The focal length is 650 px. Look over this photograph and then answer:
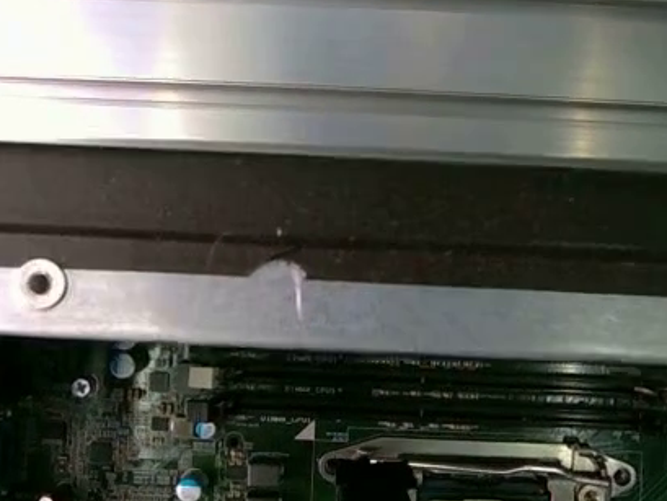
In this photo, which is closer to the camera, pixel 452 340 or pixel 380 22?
pixel 452 340

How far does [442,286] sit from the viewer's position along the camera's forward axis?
6.3 centimetres

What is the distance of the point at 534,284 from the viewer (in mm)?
63

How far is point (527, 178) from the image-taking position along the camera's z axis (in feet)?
0.20

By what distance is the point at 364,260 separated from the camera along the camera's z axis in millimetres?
63

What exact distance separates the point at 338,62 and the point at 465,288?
190 millimetres

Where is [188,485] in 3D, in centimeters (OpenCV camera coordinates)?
(-4.5, 7.3, 20.1)

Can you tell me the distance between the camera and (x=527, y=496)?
0.667ft

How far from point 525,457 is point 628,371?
1.72 inches

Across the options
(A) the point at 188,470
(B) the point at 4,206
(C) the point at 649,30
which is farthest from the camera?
(C) the point at 649,30

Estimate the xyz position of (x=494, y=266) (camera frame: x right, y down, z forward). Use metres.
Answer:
(0.016, 0.002, 0.063)

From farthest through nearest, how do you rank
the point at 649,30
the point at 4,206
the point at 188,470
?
1. the point at 649,30
2. the point at 188,470
3. the point at 4,206

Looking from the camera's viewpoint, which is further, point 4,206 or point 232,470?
point 232,470

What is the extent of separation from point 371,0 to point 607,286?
0.20m

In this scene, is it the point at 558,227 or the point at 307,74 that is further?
the point at 307,74

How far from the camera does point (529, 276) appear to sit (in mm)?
63

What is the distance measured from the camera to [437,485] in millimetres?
204

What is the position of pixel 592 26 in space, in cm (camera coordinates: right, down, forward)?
(9.7, -8.3, 23.7)

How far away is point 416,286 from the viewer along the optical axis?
63 millimetres

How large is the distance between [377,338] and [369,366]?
0.15 metres

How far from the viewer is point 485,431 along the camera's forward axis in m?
0.21

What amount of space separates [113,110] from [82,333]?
0.20 m
